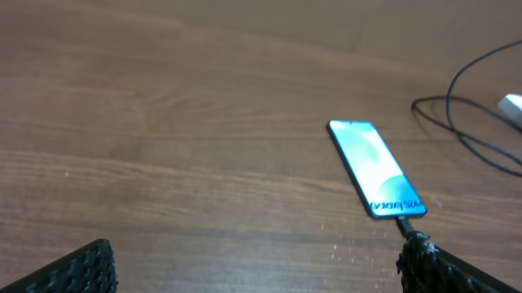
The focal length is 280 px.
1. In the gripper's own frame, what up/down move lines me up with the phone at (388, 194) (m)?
Shift 0.114 m down.
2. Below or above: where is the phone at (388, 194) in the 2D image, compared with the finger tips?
The phone at (388, 194) appears above the finger tips in the 2D image.
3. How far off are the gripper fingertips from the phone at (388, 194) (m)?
About 0.287 m from the phone at (388, 194).
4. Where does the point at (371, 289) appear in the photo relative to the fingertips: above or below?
The point at (371, 289) appears below the fingertips in the photo.
